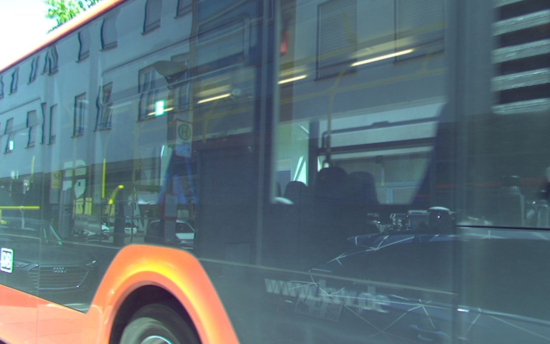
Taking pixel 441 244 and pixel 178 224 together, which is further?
pixel 178 224

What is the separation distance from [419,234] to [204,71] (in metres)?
2.13

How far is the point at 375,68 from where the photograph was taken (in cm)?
163

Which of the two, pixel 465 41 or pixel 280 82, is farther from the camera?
pixel 280 82

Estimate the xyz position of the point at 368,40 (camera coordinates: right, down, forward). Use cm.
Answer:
(34, -46, 161)

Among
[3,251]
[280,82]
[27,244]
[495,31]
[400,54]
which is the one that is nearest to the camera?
[495,31]

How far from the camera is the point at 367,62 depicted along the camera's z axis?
1.56 metres

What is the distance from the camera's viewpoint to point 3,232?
4184 mm

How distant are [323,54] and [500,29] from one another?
638mm

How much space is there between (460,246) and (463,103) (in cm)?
253

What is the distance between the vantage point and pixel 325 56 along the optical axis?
5.73 feet

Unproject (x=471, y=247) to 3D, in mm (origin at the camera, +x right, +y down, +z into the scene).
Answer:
(1657, 615, 3633)

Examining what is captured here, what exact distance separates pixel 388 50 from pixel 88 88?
7.73ft

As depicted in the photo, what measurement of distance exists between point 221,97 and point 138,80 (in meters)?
0.57

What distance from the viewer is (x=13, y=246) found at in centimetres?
391

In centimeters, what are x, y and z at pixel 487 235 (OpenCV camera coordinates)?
(170, 49, 346)

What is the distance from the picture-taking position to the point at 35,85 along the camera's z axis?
3.97 metres

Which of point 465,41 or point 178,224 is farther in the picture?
point 178,224

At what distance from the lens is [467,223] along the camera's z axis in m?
3.62

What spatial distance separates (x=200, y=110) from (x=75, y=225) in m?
1.34

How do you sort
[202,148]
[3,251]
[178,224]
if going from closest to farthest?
[202,148], [3,251], [178,224]

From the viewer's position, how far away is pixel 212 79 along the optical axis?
2156 mm

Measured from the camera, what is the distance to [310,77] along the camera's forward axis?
71.8 inches
